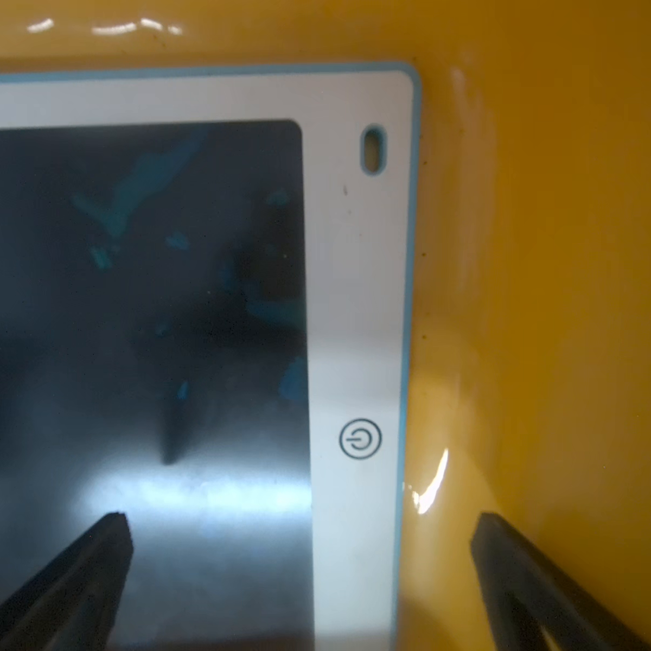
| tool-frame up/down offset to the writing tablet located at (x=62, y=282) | 5.9 centimeters up |
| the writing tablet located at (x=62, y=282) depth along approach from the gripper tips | 1.4 centimeters |
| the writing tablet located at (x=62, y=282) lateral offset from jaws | 5.5 centimeters to the left |
